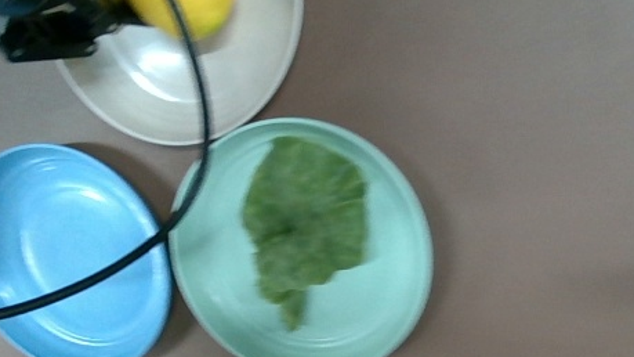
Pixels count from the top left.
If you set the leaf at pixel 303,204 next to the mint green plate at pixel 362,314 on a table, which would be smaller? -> the leaf
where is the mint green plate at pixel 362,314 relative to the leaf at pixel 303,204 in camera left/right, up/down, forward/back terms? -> 1.6 inches right, 3.2 inches down, 0.8 inches forward
